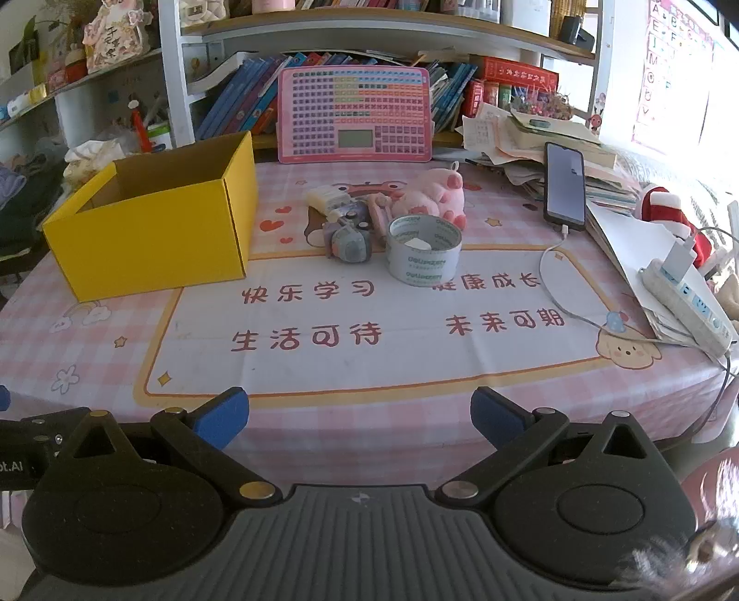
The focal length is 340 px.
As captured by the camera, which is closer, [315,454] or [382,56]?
[315,454]

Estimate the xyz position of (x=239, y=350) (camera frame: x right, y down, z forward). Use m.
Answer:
(-0.104, 0.038, 0.294)

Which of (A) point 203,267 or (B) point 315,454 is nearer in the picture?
(B) point 315,454

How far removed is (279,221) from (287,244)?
0.209ft

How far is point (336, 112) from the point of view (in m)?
0.62

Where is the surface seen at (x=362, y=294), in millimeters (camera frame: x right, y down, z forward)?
(6, -14, 352)

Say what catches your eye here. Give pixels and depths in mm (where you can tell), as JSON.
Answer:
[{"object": "small purple-grey toy", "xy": [349, 241], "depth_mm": 367}, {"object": "grey tape roll", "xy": [424, 250]}, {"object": "pale yellow packet", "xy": [326, 197], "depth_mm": 468}, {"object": "phone", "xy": [565, 190], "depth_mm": 463}, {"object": "power strip", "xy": [688, 301]}, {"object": "open yellow cardboard box", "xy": [153, 231], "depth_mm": 307}]

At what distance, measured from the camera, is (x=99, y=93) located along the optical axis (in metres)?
0.69

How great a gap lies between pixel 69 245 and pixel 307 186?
15.46 inches

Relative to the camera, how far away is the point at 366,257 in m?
0.38

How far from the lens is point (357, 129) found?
2.098 ft

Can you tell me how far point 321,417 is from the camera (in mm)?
248

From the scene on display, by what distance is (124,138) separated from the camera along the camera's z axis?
613 millimetres

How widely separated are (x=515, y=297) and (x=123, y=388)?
40.5 cm

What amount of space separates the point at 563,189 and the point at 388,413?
46.6 cm

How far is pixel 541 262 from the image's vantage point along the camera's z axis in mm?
401

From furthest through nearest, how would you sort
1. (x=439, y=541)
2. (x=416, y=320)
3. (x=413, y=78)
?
(x=413, y=78) > (x=416, y=320) > (x=439, y=541)

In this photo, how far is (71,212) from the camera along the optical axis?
316 millimetres
